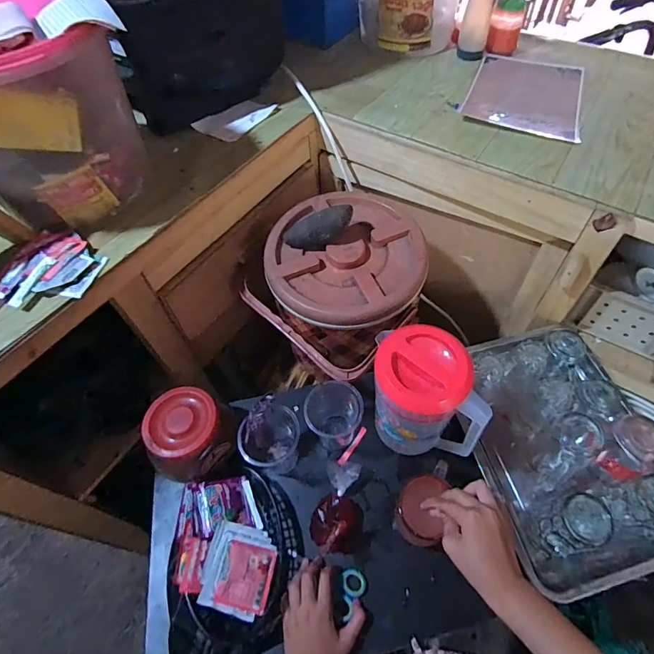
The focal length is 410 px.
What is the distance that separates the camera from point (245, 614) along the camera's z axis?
1.846ft

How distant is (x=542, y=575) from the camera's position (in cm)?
56.4

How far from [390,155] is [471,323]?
0.434 m

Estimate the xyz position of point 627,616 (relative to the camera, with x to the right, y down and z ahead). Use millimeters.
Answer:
(820, 781, 1134)

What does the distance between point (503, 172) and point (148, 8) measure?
591mm

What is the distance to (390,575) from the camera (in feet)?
2.015

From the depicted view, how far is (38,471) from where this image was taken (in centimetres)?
68.2

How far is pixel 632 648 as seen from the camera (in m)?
1.029

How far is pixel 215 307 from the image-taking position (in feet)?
2.576

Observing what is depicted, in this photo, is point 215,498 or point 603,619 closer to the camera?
point 215,498

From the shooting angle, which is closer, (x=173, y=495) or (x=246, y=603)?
(x=246, y=603)

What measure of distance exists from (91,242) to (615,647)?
1439 mm

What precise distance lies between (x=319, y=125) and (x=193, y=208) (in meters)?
0.316

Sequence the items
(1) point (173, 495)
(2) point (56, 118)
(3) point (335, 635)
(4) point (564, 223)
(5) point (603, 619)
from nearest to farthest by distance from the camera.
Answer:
1. (2) point (56, 118)
2. (3) point (335, 635)
3. (4) point (564, 223)
4. (1) point (173, 495)
5. (5) point (603, 619)

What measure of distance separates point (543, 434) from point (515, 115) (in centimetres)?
56.7

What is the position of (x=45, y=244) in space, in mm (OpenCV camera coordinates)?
(-378, -114, 564)

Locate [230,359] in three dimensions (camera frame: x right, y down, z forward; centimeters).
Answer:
(-22.5, 7.1, 98.1)

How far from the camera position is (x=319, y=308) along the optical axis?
62.6 centimetres

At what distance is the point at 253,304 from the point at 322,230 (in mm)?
188

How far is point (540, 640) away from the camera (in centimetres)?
40.5

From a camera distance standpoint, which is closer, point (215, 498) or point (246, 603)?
point (246, 603)

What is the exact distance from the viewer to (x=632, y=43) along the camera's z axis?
0.879 metres

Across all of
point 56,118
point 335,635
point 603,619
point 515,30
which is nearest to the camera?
point 56,118
